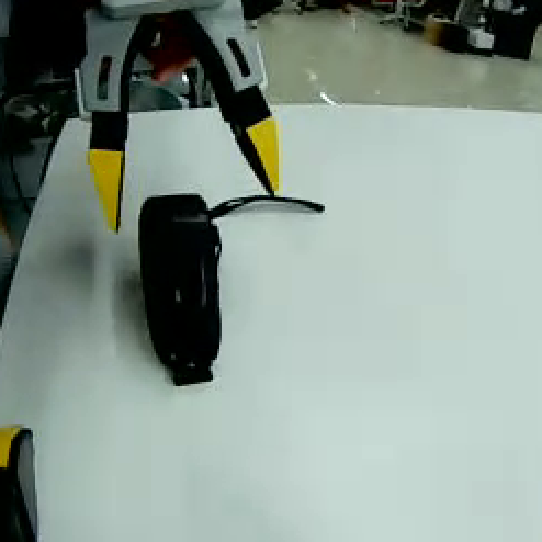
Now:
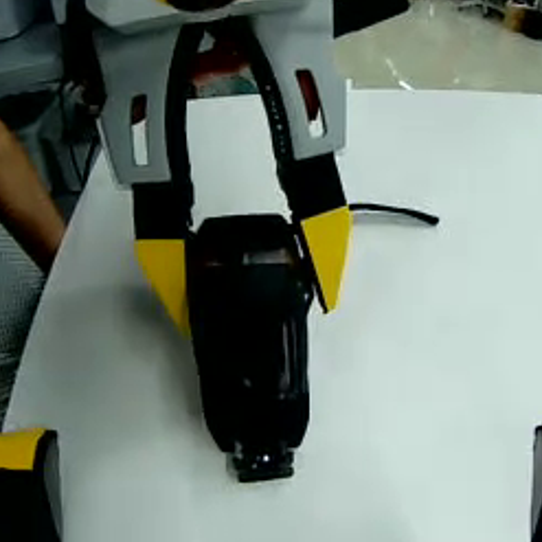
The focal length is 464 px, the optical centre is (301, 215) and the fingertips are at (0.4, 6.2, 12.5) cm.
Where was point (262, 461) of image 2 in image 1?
[190, 367]
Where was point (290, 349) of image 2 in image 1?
[206, 277]
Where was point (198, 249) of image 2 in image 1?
[144, 213]
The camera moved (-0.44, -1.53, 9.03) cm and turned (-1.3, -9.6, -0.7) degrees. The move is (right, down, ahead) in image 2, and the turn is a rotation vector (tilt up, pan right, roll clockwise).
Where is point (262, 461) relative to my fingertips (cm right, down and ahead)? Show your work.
Match in image 1: (190, 367)
Lens distortion: too large to triangulate
Depth ≈ 17.0 cm
Right of the camera ≈ -1.6 cm
Down from the camera ≈ 10.0 cm
From the fingertips = (right, down, depth) − fingertips = (-1.6, 10.0, 17.0) − (0.4, 6.2, 12.5) = (-2.0, 3.8, 4.5) cm
Between the fingers? no
